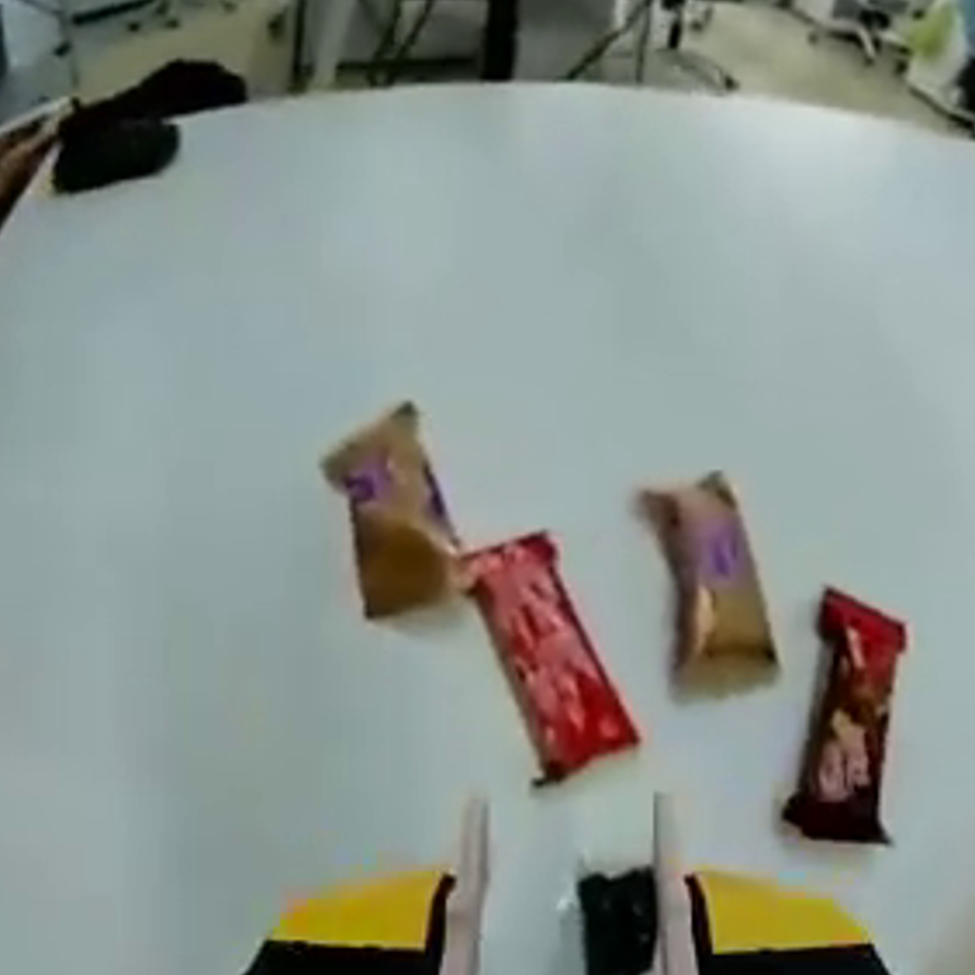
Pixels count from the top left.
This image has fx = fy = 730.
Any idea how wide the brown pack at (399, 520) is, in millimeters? About 31 mm
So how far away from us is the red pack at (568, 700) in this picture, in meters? About 0.217 m
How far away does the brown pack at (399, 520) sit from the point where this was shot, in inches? About 9.1 in
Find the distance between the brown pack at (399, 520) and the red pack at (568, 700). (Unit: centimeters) About 7.8 cm
